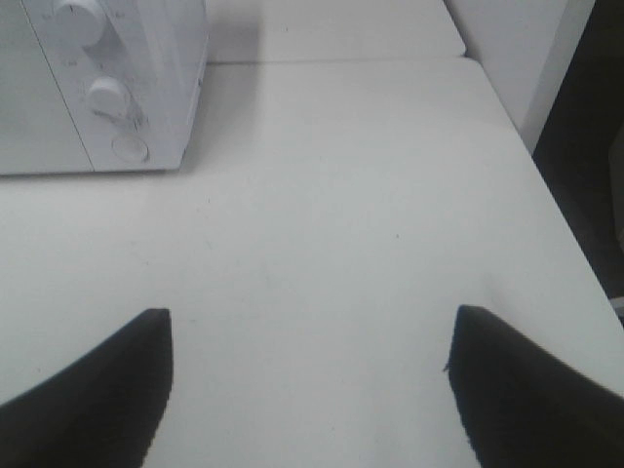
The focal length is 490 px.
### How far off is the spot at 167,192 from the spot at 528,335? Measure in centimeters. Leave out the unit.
38.3

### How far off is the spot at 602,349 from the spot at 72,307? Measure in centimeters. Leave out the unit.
45.2

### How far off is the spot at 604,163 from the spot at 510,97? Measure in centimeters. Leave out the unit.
145.1

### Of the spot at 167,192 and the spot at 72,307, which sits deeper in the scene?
spot at 167,192

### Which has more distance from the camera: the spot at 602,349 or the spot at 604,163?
spot at 604,163

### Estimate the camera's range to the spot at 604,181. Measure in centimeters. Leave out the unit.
175.3

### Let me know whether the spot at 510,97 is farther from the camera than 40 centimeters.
Yes

